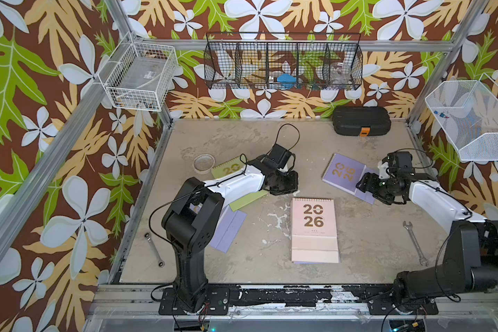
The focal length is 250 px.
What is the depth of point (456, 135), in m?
0.95
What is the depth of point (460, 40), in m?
0.92
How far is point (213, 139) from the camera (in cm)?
116.4
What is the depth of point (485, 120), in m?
0.82
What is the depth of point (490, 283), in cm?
43.6
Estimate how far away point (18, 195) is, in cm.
52.1
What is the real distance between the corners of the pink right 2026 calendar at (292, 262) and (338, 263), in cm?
14.9
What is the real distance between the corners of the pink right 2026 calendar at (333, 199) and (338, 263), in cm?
21.2
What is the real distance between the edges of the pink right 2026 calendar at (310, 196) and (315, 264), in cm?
22.1
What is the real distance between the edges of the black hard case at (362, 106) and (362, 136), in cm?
16.2
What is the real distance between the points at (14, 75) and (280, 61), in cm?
74.8
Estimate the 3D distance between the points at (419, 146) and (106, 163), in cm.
127.6
